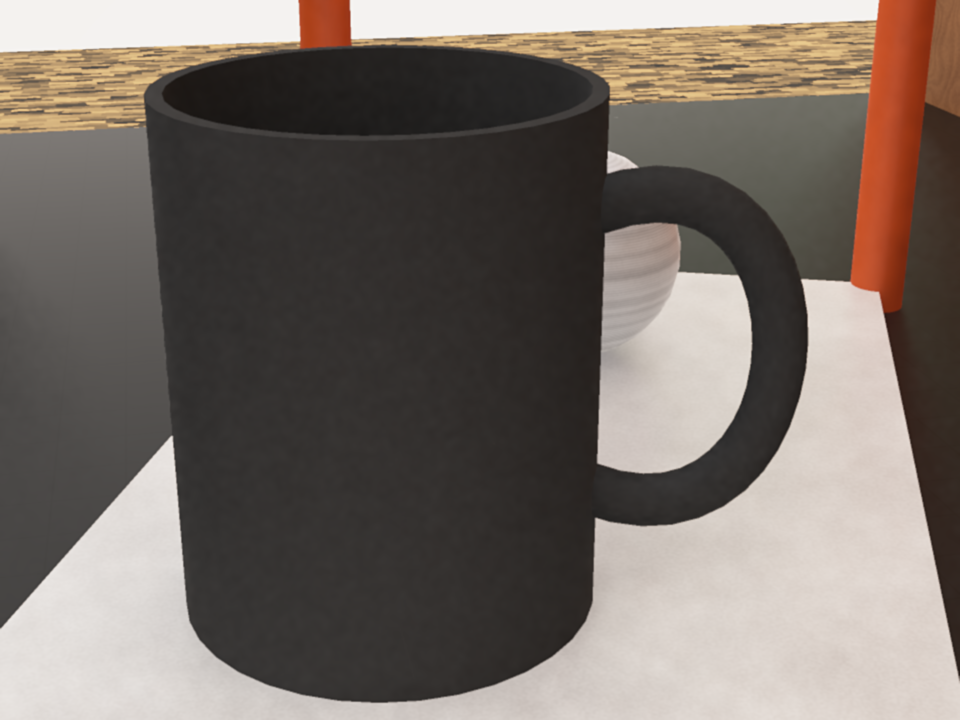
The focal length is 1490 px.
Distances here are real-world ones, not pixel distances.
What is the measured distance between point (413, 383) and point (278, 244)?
0.031 metres

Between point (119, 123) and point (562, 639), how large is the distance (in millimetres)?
3752

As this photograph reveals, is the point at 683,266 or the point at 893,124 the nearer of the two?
the point at 893,124

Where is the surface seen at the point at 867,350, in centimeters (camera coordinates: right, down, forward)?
(10.8, -0.3, 41.4)

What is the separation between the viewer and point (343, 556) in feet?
0.816

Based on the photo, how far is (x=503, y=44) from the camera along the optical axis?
491.8 cm

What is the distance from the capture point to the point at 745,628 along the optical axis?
0.924 ft

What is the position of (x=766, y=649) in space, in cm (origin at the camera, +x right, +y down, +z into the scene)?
(5.3, 5.4, 27.5)

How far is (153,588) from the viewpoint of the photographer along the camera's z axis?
295mm

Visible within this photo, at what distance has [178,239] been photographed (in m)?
0.244

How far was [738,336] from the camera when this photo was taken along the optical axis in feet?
1.392

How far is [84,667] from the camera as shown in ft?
0.883

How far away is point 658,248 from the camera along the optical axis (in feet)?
1.263

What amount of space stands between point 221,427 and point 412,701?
0.059 metres

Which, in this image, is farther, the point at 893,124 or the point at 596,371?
the point at 893,124

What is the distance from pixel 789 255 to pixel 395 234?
72 millimetres

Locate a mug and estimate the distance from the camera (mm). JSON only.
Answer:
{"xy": [417, 358], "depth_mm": 236}

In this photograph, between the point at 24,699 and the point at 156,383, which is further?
the point at 156,383
